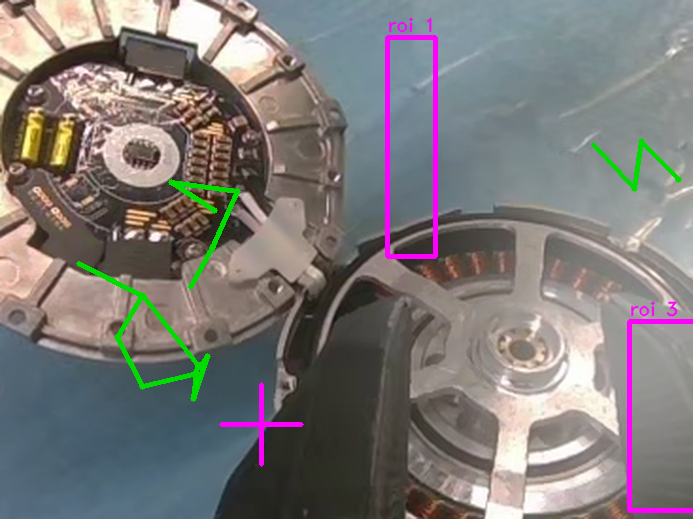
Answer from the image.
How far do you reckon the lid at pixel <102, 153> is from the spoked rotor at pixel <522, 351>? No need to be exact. 9 cm.
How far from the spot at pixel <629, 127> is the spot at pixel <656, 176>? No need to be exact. 3 cm.
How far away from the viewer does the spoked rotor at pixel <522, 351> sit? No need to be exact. 14 cm.
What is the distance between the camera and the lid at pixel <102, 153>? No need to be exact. 16 cm.
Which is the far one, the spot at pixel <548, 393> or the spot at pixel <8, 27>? The spot at pixel <8, 27>.
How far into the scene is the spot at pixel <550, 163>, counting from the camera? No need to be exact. 25 cm.
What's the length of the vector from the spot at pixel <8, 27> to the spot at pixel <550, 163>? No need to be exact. 17 cm.
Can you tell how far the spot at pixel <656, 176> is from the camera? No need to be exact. 24 cm.
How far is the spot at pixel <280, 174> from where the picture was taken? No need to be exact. 17 cm.
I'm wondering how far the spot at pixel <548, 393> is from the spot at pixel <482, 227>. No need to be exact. 4 cm.
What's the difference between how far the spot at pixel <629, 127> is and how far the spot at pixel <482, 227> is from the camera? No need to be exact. 11 cm.
